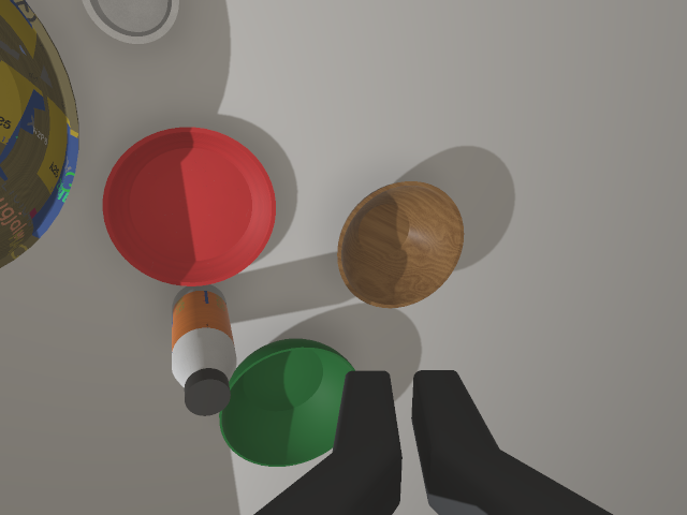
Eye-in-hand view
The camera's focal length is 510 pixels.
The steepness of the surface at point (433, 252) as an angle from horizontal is 55 degrees.
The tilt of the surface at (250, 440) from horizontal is 67 degrees.
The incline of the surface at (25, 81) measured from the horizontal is 47 degrees.
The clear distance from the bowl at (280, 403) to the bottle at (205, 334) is 25 millimetres.
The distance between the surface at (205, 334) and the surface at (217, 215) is 106 millimetres.
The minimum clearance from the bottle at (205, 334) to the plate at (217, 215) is 5 millimetres.
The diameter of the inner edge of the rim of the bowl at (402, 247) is 111 millimetres.
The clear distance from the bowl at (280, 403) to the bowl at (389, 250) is 53 millimetres.
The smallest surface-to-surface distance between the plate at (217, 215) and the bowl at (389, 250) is 56 millimetres.
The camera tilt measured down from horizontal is 61 degrees.
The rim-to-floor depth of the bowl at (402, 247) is 45 millimetres.
